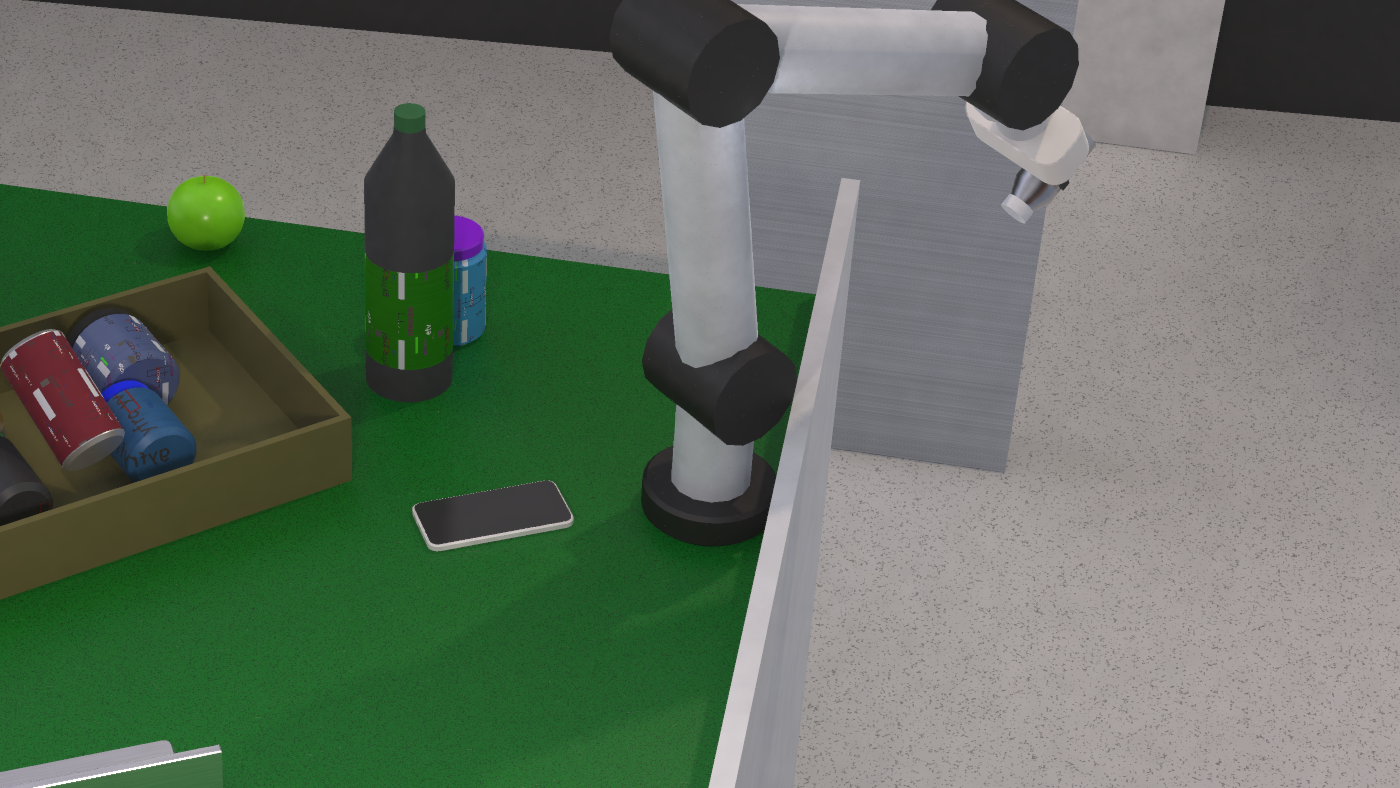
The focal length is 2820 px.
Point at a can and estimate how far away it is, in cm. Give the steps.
Position in the image: (62, 399)
Opposite edges: (24, 339), (99, 459)
Apparent span = sqrt((99 - 24)^2 + (459 - 339)^2) = 142 px
True span ≈ 13.1 cm
Depth = focal length * true span / apparent span = 2820 * 13.1 / 142 = 260.2 cm
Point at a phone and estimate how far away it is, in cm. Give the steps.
Position in the image: (492, 515)
Opposite edges: (419, 528), (565, 502)
Apparent span = sqrt((565 - 419)^2 + (528 - 502)^2) = 148 px
True span ≈ 14.5 cm
Depth = focal length * true span / apparent span = 2820 * 14.5 / 148 = 276.3 cm
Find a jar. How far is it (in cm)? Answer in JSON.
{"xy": [148, 432], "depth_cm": 264.9}
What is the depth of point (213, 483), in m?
2.63
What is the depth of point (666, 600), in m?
2.61
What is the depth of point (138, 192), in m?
4.65
